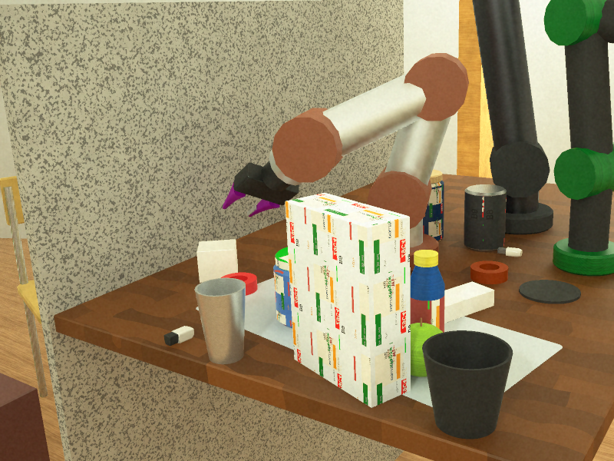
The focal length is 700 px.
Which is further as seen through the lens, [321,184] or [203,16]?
[321,184]

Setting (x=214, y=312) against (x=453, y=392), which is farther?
(x=214, y=312)

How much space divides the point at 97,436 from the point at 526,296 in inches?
29.25

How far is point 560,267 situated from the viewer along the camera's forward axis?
1.164 metres

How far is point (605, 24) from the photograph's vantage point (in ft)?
3.475

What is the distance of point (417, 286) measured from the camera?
86.8 centimetres

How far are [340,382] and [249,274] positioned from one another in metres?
0.379

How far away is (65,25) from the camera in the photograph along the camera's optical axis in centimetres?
104.0

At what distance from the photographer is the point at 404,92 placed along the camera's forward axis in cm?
110.3

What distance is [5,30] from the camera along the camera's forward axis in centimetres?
96.5

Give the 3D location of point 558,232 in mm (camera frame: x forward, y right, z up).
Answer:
(1366, 489, -4)

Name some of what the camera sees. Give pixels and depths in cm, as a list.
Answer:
- plug [179,336]: 96.4 cm
- can [484,217]: 125.6 cm
- block [467,300]: 100.4 cm
- cup [467,389]: 69.3 cm

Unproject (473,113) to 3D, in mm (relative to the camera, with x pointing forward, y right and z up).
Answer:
(2400, 568, 400)

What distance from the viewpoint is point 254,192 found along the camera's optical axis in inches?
47.73

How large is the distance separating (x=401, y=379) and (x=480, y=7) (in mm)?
791

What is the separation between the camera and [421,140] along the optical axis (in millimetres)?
1148

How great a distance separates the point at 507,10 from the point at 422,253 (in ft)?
2.067

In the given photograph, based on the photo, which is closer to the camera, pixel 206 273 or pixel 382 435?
pixel 382 435
